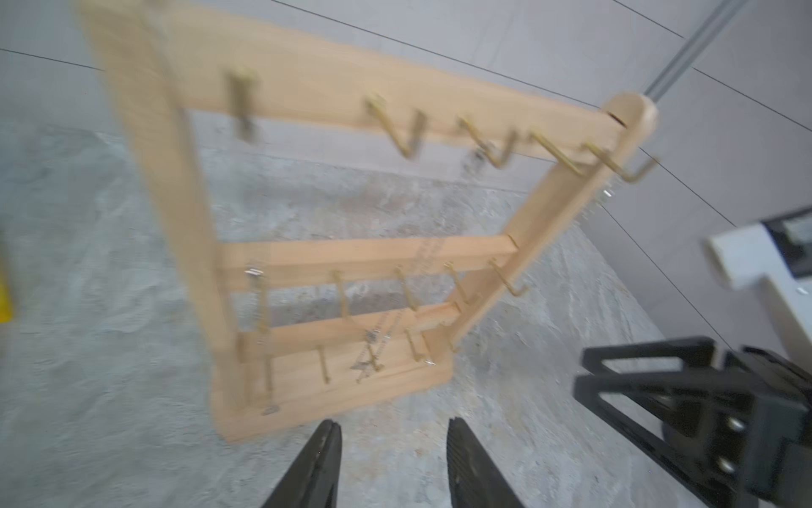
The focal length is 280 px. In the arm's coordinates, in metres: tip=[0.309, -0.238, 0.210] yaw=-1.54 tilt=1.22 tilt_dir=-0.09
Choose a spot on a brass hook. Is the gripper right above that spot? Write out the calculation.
Brass hook: at (376, 104)
Going straight down, the gripper lands at: (322, 494)
Offset right in the picture: about -0.027 m (measured in the arm's xy plane; from this camera angle, the point appears right of the landing spot)
Offset up in the picture: about 0.078 m
Picture right, in the arm's axes = (cos(yaw), sin(yaw)) = (cos(-1.54), sin(-1.54)) = (0.031, -1.000)
Picture up, in the arm's axes = (-sin(yaw), cos(yaw)) = (1.000, 0.031)
Move = offset right * picture right + offset up * picture up = -0.027 * (0.031, -1.000) + 0.078 * (1.000, 0.031) = (0.077, 0.029) m
Target = tip + move = (0.309, -0.238) + (0.077, 0.029) = (0.386, -0.209) m
Length of the move = sqrt(0.077^2 + 0.029^2) = 0.082 m
Lined up (within 0.02 m)? 0.082 >= 0.02, so no
